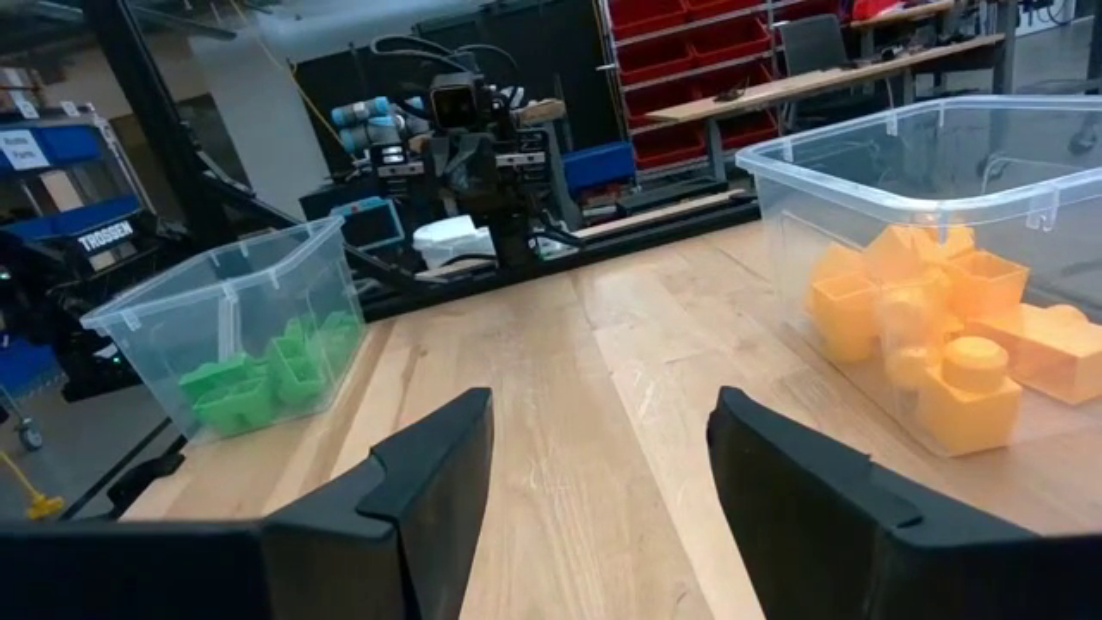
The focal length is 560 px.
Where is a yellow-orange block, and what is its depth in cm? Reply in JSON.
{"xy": [970, 396], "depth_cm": 28.5}
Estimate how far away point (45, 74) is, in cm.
393.2
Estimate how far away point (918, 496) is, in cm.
6.5
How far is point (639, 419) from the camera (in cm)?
40.5
